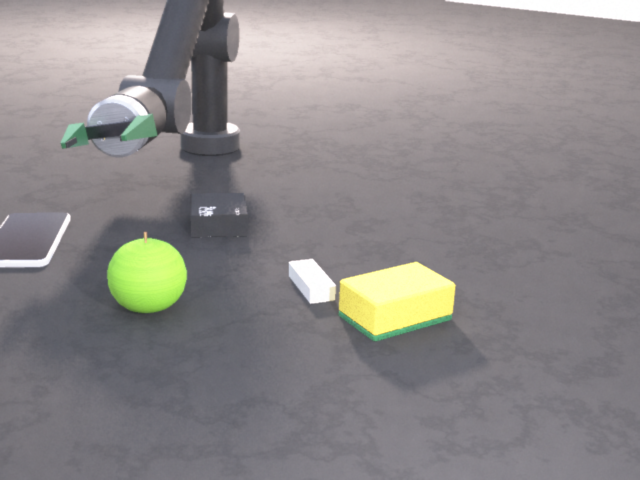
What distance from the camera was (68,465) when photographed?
607 mm

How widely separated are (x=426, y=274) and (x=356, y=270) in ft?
0.401

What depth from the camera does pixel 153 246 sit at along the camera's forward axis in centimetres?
81.4

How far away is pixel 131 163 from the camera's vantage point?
130.3 centimetres

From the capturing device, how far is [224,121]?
136.7cm

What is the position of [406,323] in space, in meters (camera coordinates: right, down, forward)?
(0.084, 0.081, 0.809)

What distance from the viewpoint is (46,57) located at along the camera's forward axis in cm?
212.7

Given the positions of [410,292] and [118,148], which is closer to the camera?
[410,292]

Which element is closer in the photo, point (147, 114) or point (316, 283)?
point (316, 283)

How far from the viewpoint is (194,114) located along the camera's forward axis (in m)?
1.359

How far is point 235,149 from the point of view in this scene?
4.511 feet

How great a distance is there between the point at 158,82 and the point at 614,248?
63.4 centimetres

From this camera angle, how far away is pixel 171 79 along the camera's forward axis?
3.757 feet

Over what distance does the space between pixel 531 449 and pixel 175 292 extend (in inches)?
14.41

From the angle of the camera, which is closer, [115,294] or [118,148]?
[115,294]

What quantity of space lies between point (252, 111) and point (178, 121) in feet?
1.716

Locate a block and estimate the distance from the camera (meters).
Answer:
[312, 281], 0.878 meters

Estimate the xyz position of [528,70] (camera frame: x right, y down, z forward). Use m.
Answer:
(0.545, -0.443, 2.189)
